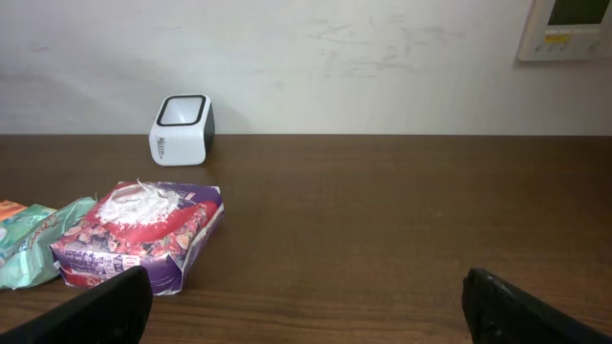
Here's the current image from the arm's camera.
* **camera-to-spot at pixel 476,110 distance:** 23 inches
* **range to the spot at pixel 560,289:** 12 inches
* **the spot at pixel 209,87 distance from viewpoint:** 24 inches
* **nearer of the spot at pixel 137,67 and the spot at pixel 574,223:** The spot at pixel 574,223
